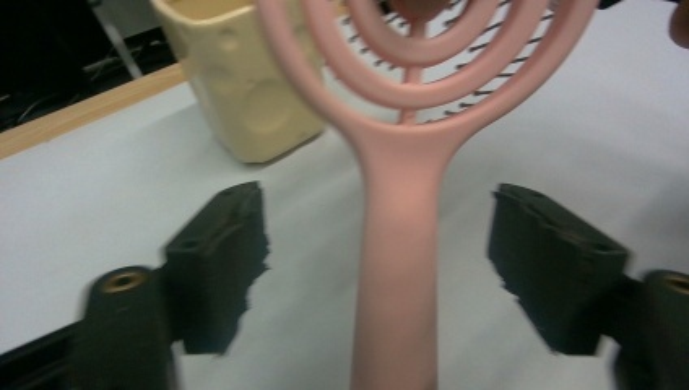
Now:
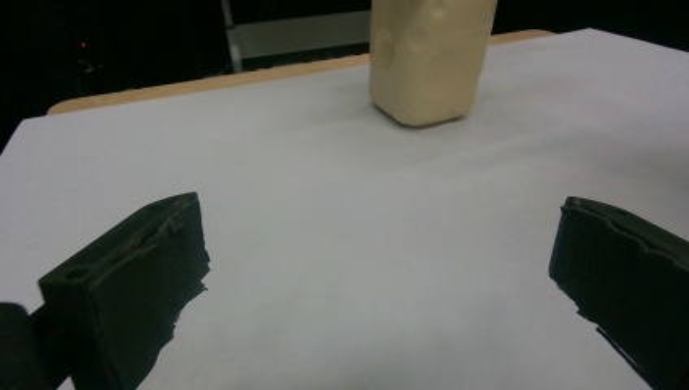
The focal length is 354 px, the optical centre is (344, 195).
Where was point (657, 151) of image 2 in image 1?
[522, 140]
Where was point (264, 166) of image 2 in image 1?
[79, 270]
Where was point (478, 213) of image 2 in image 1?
[325, 287]
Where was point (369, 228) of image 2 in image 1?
hidden
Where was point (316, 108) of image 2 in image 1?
[151, 155]
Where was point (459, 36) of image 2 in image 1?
[272, 60]
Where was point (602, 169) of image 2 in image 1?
[464, 182]
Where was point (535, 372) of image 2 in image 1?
out of view
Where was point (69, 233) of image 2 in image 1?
out of view
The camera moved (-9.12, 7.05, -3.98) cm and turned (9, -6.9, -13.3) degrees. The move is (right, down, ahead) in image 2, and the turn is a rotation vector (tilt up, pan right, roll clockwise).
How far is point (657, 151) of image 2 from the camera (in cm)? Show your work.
In image 1: (522, 140)
Lens distortion: small
With the camera's turn undone = (522, 140) rotated by (-9, 6.9, 13.3) degrees = (580, 244)
Parallax in y = 244 - 151 = 93 px
Pixels from centre = 244 - 195 = 49 px
Depth = (focal length × move down - pixels from centre × move ahead) / parallax = (354 × 7.05 - 49 × (-3.98)) / 93 = (2495.7 - (-195.02)) / 93 = 2690.72 / 93 = 28.9 cm
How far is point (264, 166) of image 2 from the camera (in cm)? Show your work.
In image 1: (79, 270)
Lens distortion: small
With the camera's turn undone = (79, 270) rotated by (-9, 6.9, 13.3) degrees = (118, 265)
Parallax in x = 118 - 264 = -146 px
Pixels from centre = 118 - 344 = -226 px
Depth = (focal length × move right - pixels from centre × move ahead) / parallax = (354 × (-9.12) - (-226) × (-3.98)) / (-146) = (-3228.48 - 899.48) / (-146) = -4127.96 / (-146) = 28.3 cm
